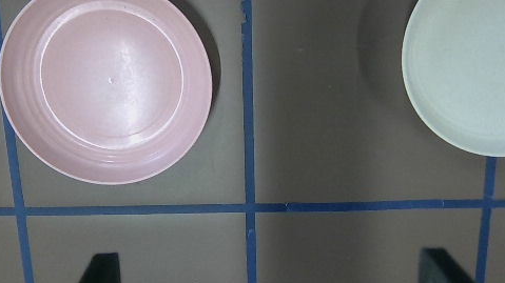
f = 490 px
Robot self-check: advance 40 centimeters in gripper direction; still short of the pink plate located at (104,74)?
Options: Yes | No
No
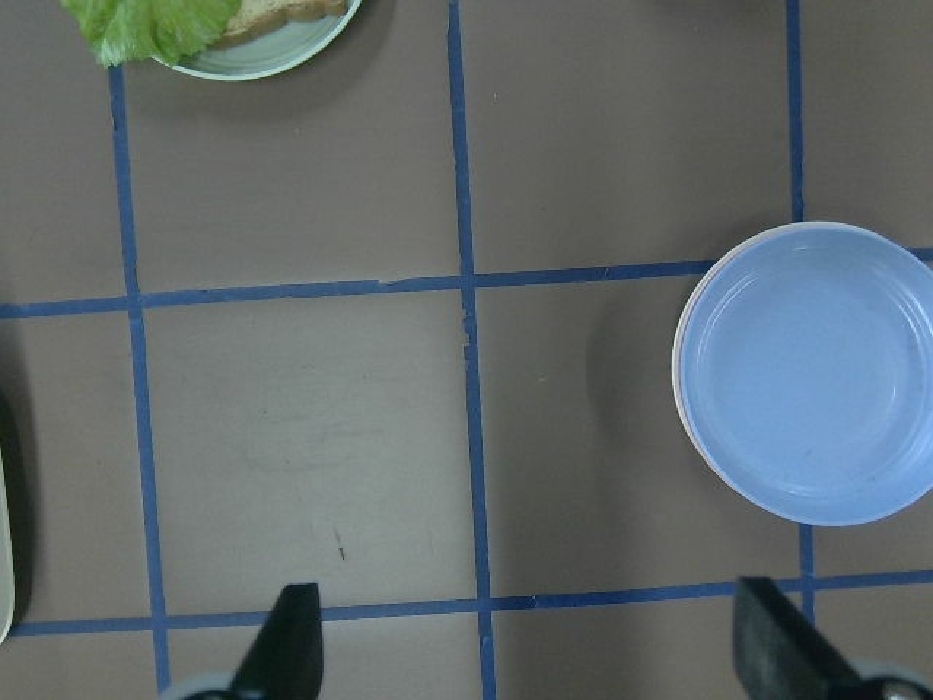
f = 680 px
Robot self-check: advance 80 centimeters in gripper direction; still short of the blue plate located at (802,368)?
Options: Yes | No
No
